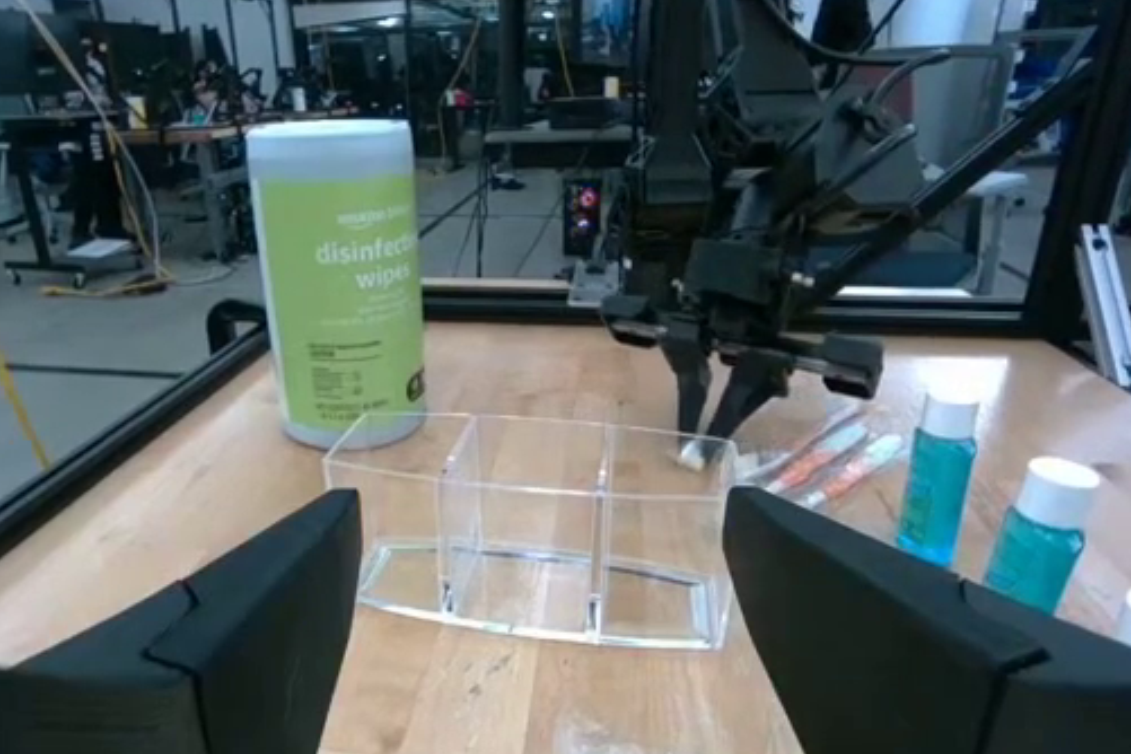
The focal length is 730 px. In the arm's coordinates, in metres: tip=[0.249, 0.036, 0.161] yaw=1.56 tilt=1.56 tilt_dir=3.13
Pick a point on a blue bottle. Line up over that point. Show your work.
Blue bottle: pixel (1039, 547)
Where the gripper would land: below the picture
Gap right in the picture: about 0.201 m
Gap up in the picture: about 0.141 m
Picture right, in the arm's axes = (cos(yaw), sin(yaw)) = (cos(1.56), sin(1.56)) = (0.011, 1.000)
Picture up, in the arm's axes = (-sin(yaw), cos(yaw)) = (-1.000, 0.011)
Move = gap right * picture right + gap up * picture up = 0.201 * (0.011, 1.000) + 0.141 * (-1.000, 0.011) = (-0.139, 0.203) m
Target = tip + move = (0.249, 0.036) + (-0.139, 0.203) = (0.110, 0.239) m
Length of the move = sqrt((-0.139)^2 + 0.203^2) = 0.246 m
Already lined up (within 0.02 m)? 0.246 >= 0.02, so no
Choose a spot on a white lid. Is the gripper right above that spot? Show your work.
White lid: pixel (1059, 488)
Where the gripper would land: below the picture
Gap right in the picture: about 0.201 m
Gap up in the picture: about 0.139 m
Picture right, in the arm's axes = (cos(yaw), sin(yaw)) = (cos(1.56), sin(1.56)) = (0.011, 1.000)
Picture up, in the arm's axes = (-sin(yaw), cos(yaw)) = (-1.000, 0.011)
Move = gap right * picture right + gap up * picture up = 0.201 * (0.011, 1.000) + 0.139 * (-1.000, 0.011) = (-0.137, 0.203) m
Target = tip + move = (0.249, 0.036) + (-0.137, 0.203) = (0.112, 0.239) m
Length of the move = sqrt((-0.137)^2 + 0.203^2) = 0.245 m
Lined up (within 0.02 m)? 0.245 >= 0.02, so no
